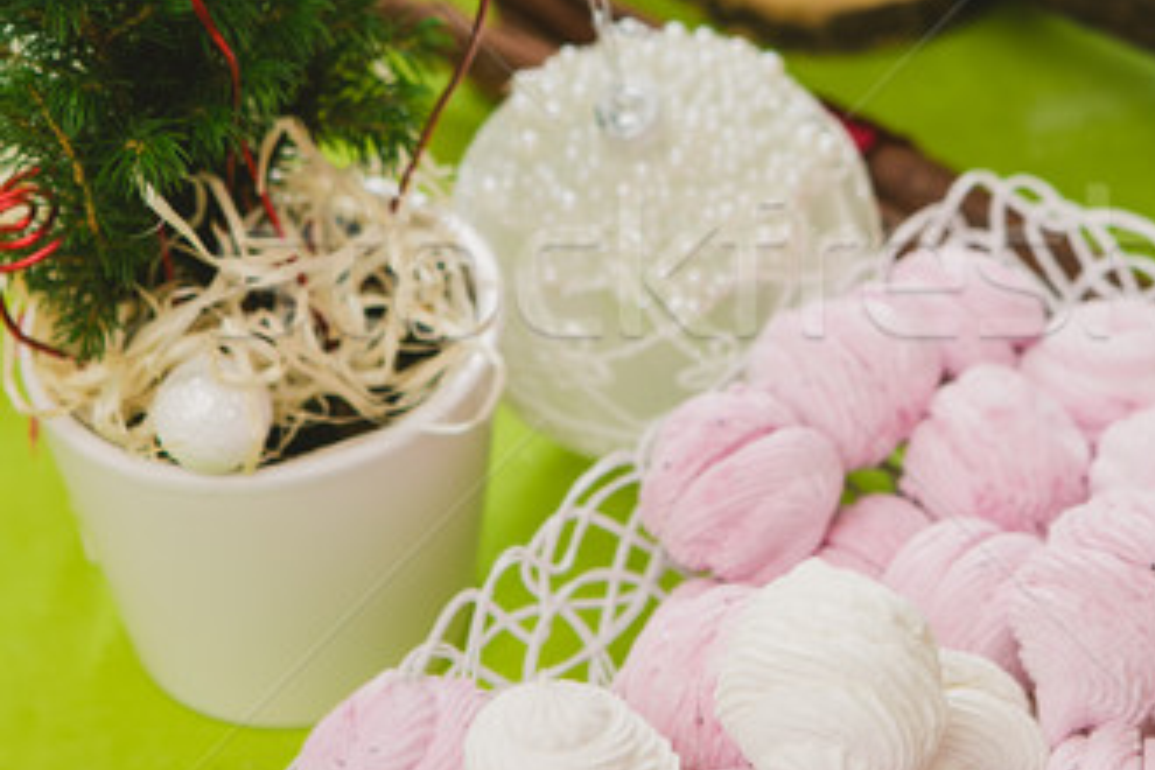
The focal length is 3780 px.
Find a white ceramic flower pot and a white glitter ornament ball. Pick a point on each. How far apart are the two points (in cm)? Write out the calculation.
White ceramic flower pot: at (292, 547), depth ≈ 88.8 cm
White glitter ornament ball: at (656, 222), depth ≈ 94.6 cm
Gap across the image ≈ 11.5 cm
Depth gap = 94.6 − 88.8 = 5.8 cm
Total distance = √(gap across the image² + depth gap²) = √(11.5² + 5.8²) = 12.9 cm
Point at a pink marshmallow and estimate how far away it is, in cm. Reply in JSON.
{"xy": [1135, 607], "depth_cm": 81.4}
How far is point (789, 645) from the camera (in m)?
0.788
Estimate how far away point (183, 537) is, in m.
0.884
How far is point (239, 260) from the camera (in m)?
0.863
